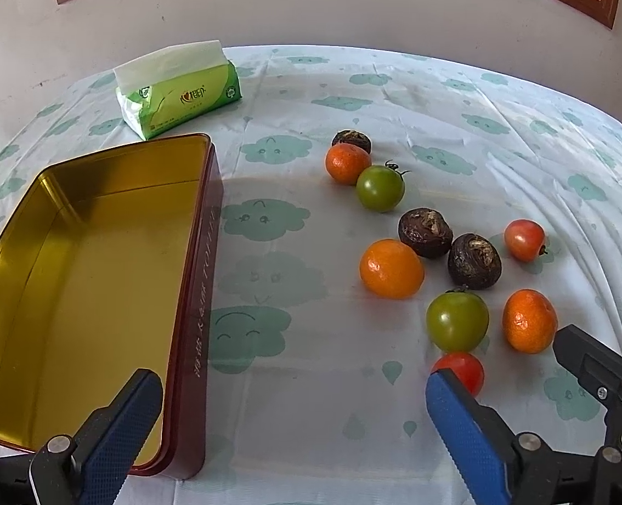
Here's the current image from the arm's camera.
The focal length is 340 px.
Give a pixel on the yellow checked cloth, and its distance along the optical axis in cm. not in frame
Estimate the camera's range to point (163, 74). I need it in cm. 31.2
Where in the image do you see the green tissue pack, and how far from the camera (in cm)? (180, 94), 32.7 centimeters
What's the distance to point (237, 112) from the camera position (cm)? 36.6
